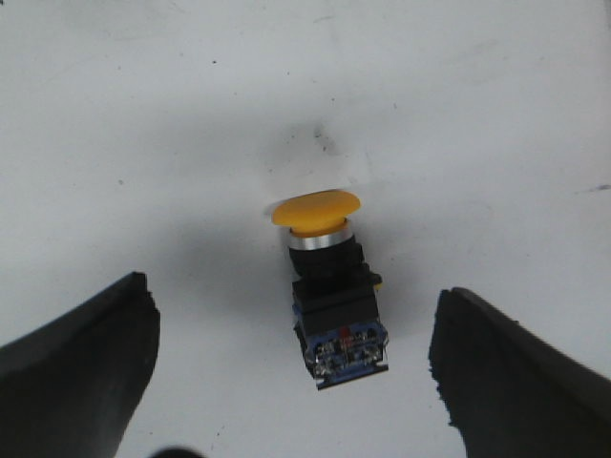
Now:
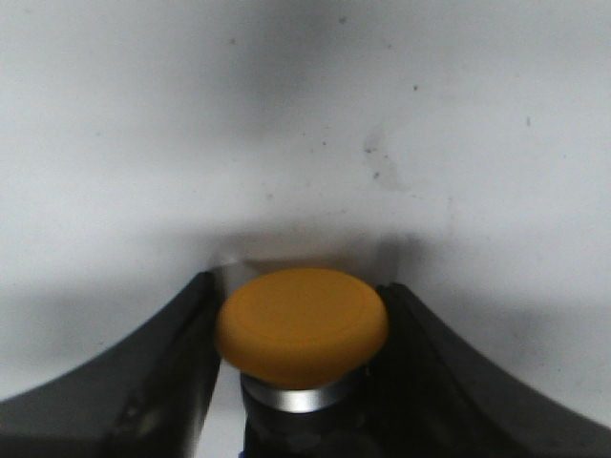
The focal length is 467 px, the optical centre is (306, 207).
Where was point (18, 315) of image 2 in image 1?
[144, 264]
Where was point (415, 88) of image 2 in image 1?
[333, 100]
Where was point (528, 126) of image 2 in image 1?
[396, 108]
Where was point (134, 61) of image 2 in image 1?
[189, 113]
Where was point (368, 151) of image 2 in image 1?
[316, 136]
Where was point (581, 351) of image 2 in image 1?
[465, 229]
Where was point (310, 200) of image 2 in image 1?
[292, 169]
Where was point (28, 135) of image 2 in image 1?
[140, 161]
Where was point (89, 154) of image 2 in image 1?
[173, 165]
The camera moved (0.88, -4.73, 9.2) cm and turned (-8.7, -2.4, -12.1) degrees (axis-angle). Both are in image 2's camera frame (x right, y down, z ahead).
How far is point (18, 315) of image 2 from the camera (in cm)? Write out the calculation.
In image 1: (144, 264)
Lens distortion: small
Corrected for the turn = (144, 264) rotated by (8.7, 2.4, 12.1) degrees = (165, 160)
Disparity in y = 160 - 315 = -155 px
Pixels from centre = 160 - 207 = -47 px
Depth = (focal length × move down - pixels from centre × move ahead) / disparity = (467 × (-4.73) - (-47) × 9.2) / (-155) = (-2208.91 - (-432.4)) / (-155) = -1776.51 / (-155) = 11.5 cm
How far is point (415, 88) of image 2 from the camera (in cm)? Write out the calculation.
In image 1: (333, 100)
Lens distortion: small
Corrected for the turn = (333, 100) rotated by (8.7, 2.4, 12.1) degrees = (385, 33)
Disparity in y = 33 - 88 = -55 px
Pixels from centre = 33 - 207 = -174 px
Depth = (focal length × move down - pixels from centre × move ahead) / disparity = (467 × (-4.73) - (-174) × 9.2) / (-55) = (-2208.91 - (-1600.8)) / (-55) = -608.11 / (-55) = 11.1 cm
